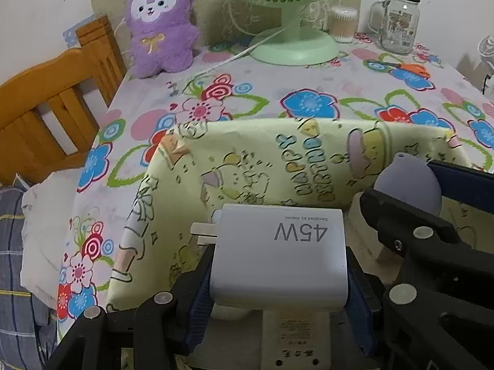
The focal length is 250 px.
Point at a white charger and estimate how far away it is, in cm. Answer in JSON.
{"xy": [277, 257], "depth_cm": 9.8}
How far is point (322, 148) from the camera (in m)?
0.156
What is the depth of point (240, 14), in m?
0.441
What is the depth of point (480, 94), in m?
0.359
